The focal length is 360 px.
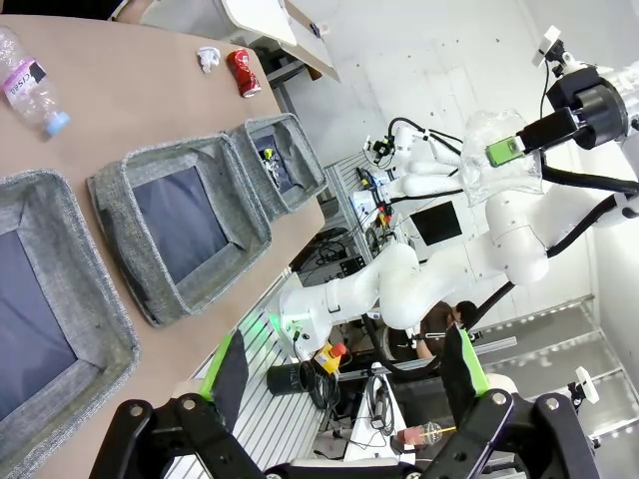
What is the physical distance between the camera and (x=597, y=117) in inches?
11.57

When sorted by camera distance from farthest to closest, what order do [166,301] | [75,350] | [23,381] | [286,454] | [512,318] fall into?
[512,318] > [286,454] > [166,301] > [75,350] > [23,381]

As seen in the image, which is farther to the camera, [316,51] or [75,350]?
[316,51]

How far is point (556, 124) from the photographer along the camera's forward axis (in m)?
0.30

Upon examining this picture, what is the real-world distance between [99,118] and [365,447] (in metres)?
1.08

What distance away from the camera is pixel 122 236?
0.40 metres

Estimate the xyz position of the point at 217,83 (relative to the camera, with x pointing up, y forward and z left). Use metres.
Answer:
(0.382, 0.766, 0.247)

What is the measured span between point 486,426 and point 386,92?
3.49 metres

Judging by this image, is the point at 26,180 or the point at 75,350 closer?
the point at 26,180

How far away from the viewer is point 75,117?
39.6 cm

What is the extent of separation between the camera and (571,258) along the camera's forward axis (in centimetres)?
314.1

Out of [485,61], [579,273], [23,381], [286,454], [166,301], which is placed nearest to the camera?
[23,381]

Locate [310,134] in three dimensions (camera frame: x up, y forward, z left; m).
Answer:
(1.124, 3.510, 0.127)

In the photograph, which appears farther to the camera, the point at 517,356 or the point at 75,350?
the point at 517,356

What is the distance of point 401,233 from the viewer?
257.3 centimetres

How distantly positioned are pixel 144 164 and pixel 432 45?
3253mm

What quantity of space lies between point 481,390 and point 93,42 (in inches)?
25.89

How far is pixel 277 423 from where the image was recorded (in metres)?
0.85

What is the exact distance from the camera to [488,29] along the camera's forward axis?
2691 mm

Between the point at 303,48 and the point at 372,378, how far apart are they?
189.3cm

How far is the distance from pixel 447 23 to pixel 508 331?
314.9 cm

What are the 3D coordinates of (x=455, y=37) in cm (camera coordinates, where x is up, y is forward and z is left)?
(194.1, 281.6, -123.6)

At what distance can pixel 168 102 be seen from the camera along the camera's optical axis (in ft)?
1.94
